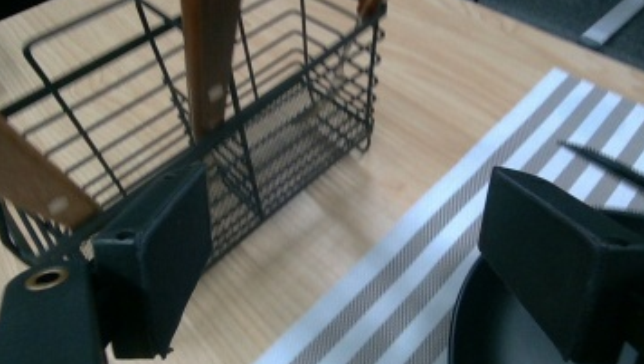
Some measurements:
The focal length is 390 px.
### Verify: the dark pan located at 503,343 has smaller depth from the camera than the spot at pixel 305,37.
yes

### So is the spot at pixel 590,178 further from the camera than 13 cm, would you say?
yes

